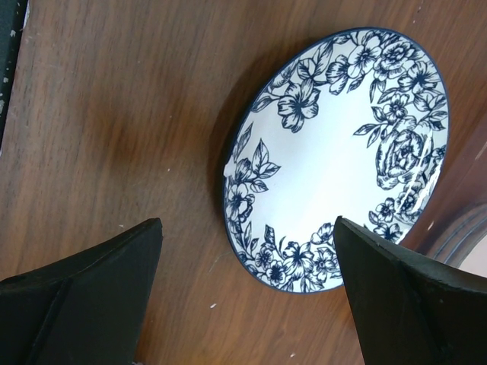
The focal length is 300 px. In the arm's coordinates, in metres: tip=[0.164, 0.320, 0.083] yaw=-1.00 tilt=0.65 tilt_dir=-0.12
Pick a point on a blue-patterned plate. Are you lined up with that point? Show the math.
Blue-patterned plate: pixel (342, 136)
Going straight down, the gripper lands at: (203, 177)
Error right in the image ≈ 0.112 m
Error up in the image ≈ 0.019 m
Image right, in the arm's axes = (cos(yaw), sin(yaw)) = (cos(-1.00), sin(-1.00)) = (0.540, -0.841)
Image up, in the arm's axes = (-sin(yaw), cos(yaw)) = (0.841, 0.540)
Move = error right × image right + error up × image up = 0.112 × (0.540, -0.841) + 0.019 × (0.841, 0.540) = (0.076, -0.084) m
Target = tip + move = (0.164, 0.320) + (0.076, -0.084) = (0.240, 0.236) m
Distance to move = √(0.076² + (-0.084)²) = 0.113 m
Lined up (within 0.02 m)? 0.113 ≥ 0.02, so no
